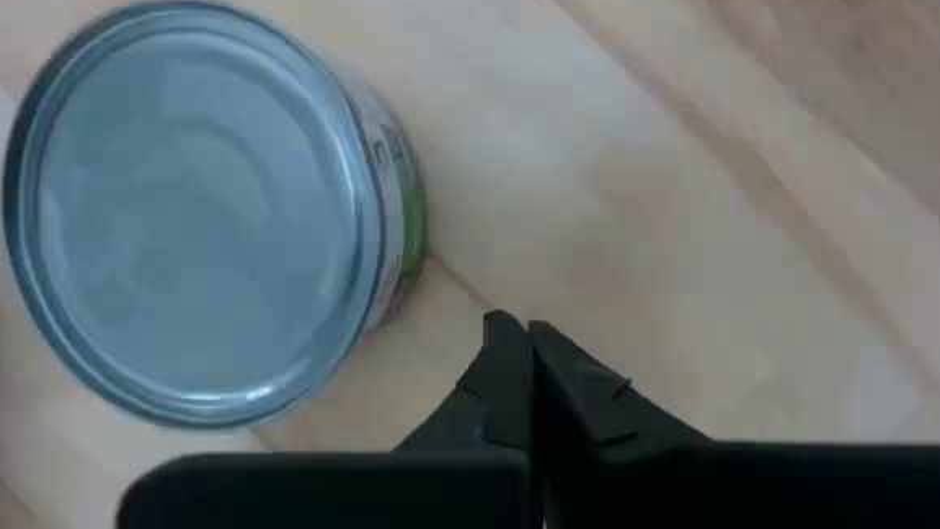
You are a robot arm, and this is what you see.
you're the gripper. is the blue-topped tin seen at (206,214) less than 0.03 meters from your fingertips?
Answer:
No.
